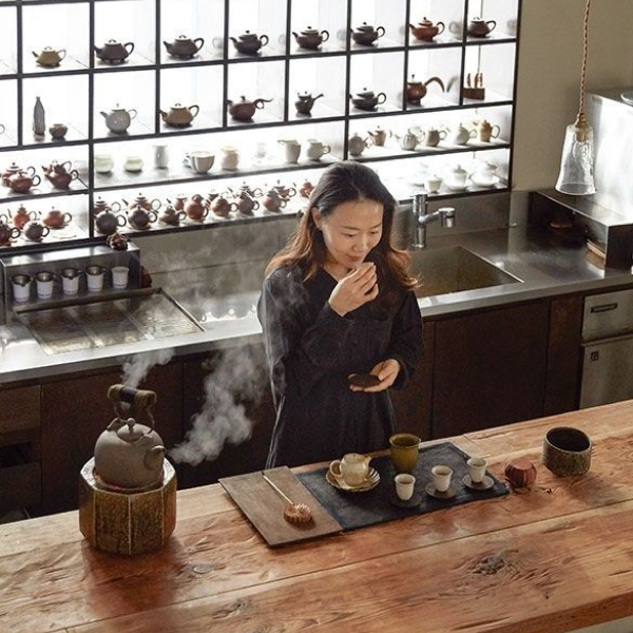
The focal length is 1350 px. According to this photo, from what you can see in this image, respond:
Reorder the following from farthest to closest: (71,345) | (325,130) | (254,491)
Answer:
(325,130)
(71,345)
(254,491)

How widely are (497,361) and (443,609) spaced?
8.08ft

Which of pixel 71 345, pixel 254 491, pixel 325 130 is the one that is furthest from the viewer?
pixel 325 130

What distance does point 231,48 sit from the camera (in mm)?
5449

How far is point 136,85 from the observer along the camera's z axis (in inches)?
214

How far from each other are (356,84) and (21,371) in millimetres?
2155

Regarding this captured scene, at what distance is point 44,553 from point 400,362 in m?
1.25

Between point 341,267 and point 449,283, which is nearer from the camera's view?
point 341,267

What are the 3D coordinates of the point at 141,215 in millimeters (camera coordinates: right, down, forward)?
(-701, -404, 5406)

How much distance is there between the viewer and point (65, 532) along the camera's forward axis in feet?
11.3

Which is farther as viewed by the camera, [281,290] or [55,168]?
[55,168]

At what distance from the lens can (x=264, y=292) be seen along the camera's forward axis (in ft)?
13.1

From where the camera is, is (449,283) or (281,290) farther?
(449,283)

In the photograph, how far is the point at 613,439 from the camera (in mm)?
4043

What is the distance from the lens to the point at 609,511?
11.9 ft

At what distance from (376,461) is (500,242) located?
2.44 metres

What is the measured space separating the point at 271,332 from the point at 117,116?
65.6 inches

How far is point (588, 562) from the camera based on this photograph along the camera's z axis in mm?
3359

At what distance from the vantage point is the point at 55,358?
4676 millimetres

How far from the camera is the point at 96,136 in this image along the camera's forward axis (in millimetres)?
5238

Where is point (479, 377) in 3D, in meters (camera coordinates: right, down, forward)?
(0.66, 0.25, 5.49)

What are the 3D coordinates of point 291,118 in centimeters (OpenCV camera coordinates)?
(-10, -83, 563)

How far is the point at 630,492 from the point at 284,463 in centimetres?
106
